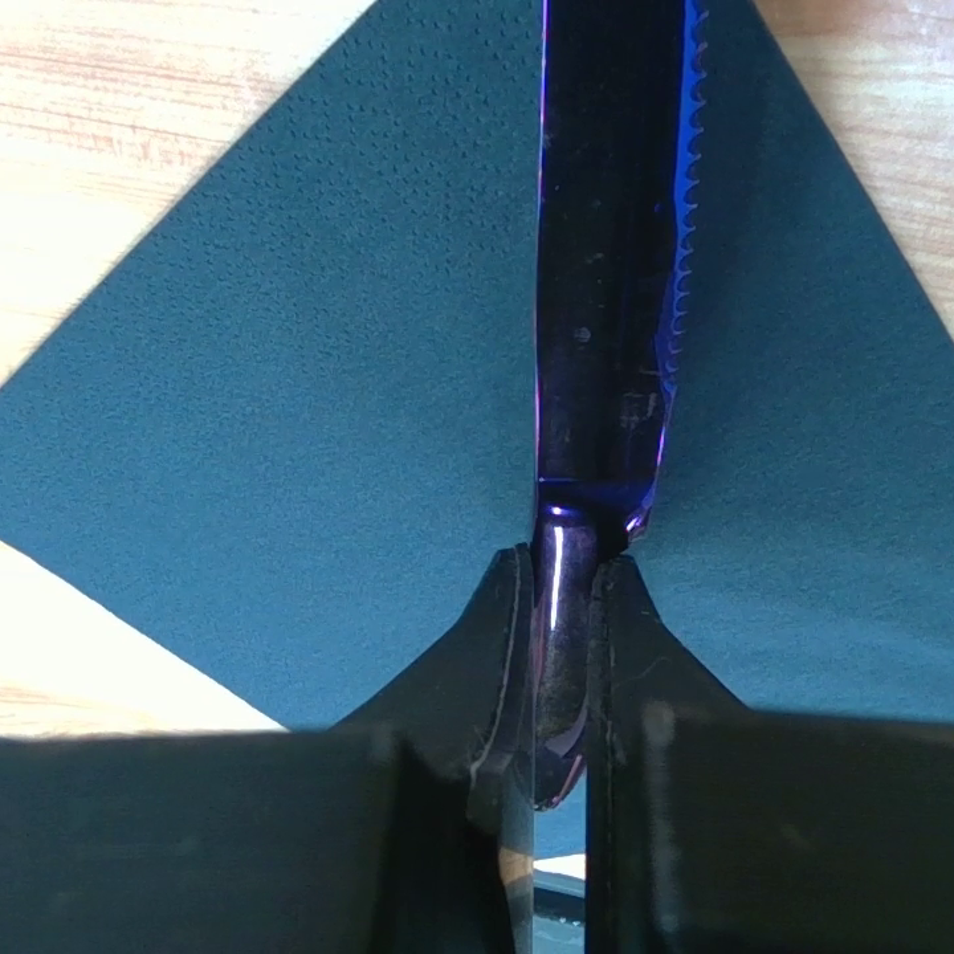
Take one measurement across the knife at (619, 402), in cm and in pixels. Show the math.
Physical size: about 1.9 cm
Edges: (536, 401), (668, 404)
Size in pixels = sqrt((668 - 536)^2 + (404 - 401)^2) = 132 px
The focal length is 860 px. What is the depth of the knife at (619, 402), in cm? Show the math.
Depth = focal length * physical size / size in pixels = 860 * 1.9 / 132 = 12.4 cm
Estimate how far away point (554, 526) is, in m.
0.133
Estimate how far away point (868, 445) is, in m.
0.134
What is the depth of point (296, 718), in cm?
23.7
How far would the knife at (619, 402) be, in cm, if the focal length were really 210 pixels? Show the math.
Depth = focal length * physical size / size in pixels = 210 * 1.9 / 132 = 3.0 cm
